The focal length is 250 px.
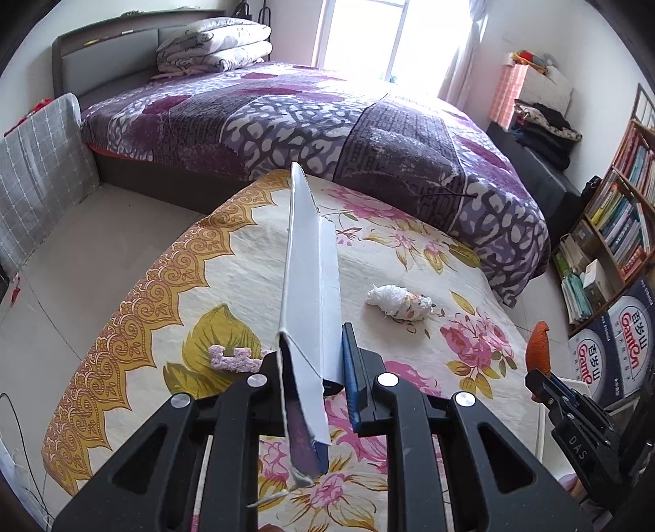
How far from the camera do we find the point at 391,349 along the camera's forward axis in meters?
0.286

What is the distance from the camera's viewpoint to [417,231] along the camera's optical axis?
42.7cm

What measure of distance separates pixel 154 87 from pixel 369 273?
1347mm

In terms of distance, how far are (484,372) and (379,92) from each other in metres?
1.161

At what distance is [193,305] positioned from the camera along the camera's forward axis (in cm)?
27.9

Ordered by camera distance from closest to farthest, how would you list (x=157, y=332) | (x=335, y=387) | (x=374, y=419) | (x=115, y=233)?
(x=374, y=419)
(x=335, y=387)
(x=157, y=332)
(x=115, y=233)

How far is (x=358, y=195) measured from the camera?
474 millimetres

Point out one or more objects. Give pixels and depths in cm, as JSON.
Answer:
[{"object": "crumpled white wrapper", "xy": [399, 302], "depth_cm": 29.6}, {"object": "flat white cardboard box", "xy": [309, 278], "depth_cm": 11.1}, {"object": "pink foam strip", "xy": [233, 358], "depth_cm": 23.7}]

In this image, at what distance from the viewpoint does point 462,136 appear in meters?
0.672

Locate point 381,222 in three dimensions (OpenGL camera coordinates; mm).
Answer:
(102, 85, -423)

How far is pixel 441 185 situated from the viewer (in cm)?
44.7

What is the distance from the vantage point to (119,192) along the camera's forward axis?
779mm

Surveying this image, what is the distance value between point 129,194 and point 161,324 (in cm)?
88.4

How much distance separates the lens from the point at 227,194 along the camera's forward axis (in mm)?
619

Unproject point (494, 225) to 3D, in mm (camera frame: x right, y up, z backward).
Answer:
(368, 98, -443)

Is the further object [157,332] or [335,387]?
[157,332]

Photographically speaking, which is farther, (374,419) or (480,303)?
(480,303)

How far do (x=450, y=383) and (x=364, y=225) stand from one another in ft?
0.897
